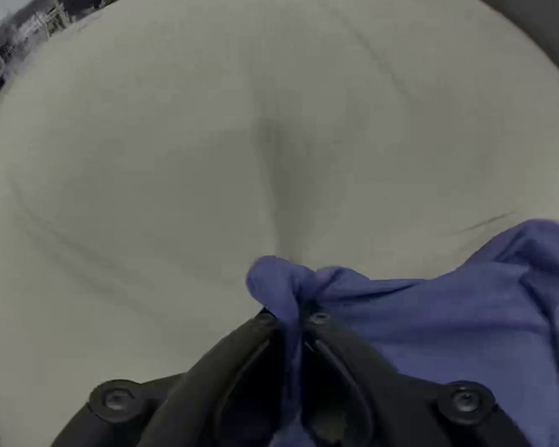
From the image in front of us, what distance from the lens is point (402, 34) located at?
0.888 feet

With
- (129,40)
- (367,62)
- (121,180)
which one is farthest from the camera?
(129,40)

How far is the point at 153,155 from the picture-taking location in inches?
7.92

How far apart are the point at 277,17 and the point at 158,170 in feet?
1.004

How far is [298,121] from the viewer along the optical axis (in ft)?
0.701

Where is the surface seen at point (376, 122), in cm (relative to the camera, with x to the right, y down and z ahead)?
(9.9, -10.2, 21.6)

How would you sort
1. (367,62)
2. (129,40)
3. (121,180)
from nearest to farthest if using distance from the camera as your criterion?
(121,180), (367,62), (129,40)

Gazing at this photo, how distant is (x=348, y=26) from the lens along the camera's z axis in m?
0.271

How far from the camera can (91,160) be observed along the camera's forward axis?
19.9 cm

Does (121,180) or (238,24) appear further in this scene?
(238,24)

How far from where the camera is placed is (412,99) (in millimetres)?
218

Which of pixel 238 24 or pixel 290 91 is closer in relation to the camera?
pixel 290 91

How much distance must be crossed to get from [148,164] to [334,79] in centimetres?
21.2

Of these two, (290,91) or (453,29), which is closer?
(290,91)

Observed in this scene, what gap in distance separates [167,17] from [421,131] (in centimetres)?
48.4

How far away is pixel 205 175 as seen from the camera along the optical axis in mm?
208

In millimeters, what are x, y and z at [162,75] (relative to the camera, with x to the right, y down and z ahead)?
(-149, -179, 237)

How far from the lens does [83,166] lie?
0.197m

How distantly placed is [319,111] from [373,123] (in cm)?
5.8

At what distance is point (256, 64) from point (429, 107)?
0.686 ft

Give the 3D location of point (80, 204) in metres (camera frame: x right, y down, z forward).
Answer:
(-0.206, -0.013, 0.193)

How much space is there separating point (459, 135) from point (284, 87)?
0.691ft

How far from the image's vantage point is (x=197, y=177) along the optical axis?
0.207 m
